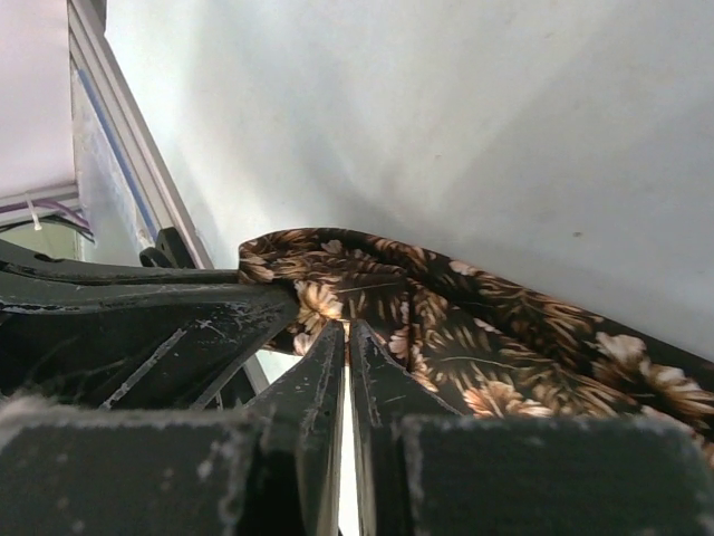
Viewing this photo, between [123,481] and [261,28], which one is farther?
[261,28]

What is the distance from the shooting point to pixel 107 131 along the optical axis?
392mm

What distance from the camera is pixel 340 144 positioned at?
16.9cm

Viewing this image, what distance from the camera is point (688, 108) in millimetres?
89

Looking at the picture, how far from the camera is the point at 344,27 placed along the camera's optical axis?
15.1cm

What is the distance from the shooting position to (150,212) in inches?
14.68

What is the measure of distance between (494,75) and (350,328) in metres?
0.080

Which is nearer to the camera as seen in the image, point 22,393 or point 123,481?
point 123,481

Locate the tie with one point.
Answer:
(495, 324)

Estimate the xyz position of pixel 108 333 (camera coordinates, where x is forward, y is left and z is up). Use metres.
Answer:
(0.144, 0.076, -0.020)

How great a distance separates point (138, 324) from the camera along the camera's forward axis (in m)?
0.147

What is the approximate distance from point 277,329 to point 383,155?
0.227ft

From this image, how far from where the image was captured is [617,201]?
0.103 m

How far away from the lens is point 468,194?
13.3cm

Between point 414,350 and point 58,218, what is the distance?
587 mm

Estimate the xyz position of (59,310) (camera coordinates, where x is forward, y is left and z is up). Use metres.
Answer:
(0.134, 0.085, -0.012)

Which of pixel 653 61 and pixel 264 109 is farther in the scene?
pixel 264 109

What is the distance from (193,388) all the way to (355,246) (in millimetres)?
73
